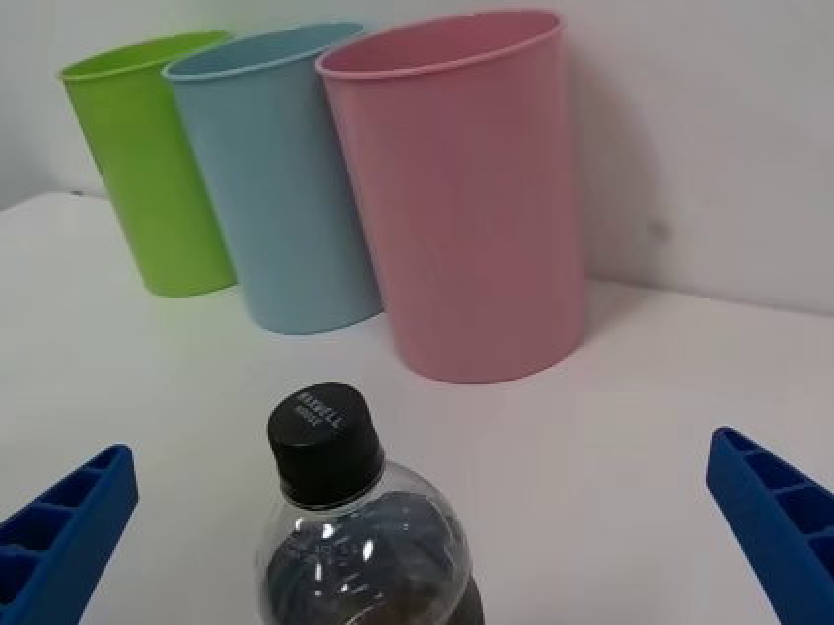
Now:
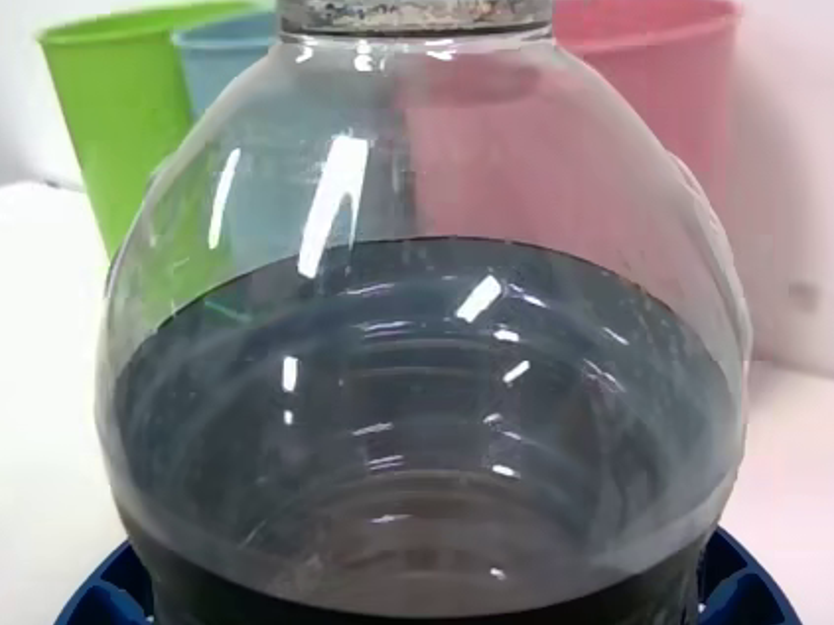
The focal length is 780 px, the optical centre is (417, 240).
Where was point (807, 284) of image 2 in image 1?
[661, 223]
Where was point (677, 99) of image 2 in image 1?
[510, 96]
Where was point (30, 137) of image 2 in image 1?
[54, 153]
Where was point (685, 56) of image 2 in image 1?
[510, 66]
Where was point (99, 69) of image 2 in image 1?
[109, 98]
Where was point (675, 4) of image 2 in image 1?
[531, 19]
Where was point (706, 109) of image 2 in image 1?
[536, 100]
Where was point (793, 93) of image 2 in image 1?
[628, 78]
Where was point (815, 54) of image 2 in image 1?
[638, 48]
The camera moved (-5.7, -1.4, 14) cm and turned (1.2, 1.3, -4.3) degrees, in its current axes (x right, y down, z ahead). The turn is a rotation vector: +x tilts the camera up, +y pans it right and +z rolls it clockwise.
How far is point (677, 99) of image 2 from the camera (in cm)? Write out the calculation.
Same point in image 1: (510, 96)
Lens distortion: small
Corrected for the turn = (510, 96) rotated by (-1.2, -1.3, 4.3) degrees = (502, 120)
Shift in x = 502 − 677 = -175 px
Pixels from centre = 502 − 417 = 85 px
Depth = (focal length × move right − pixels from centre × move ahead) / shift = (780 × (-5.7) − 85 × 14) / (-175) = (-4446 − 1190) / (-175) = -5636 / (-175) = 32.2 cm
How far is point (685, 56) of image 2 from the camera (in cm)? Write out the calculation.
Same point in image 1: (510, 66)
Lens distortion: small
Corrected for the turn = (510, 66) rotated by (-1.2, -1.3, 4.3) degrees = (504, 90)
Shift in x = 504 − 685 = -181 px
Pixels from centre = 504 − 417 = 87 px
Depth = (focal length × move right − pixels from centre × move ahead) / shift = (780 × (-5.7) − 87 × 14) / (-181) = (-4446 − 1218) / (-181) = -5664 / (-181) = 31.3 cm
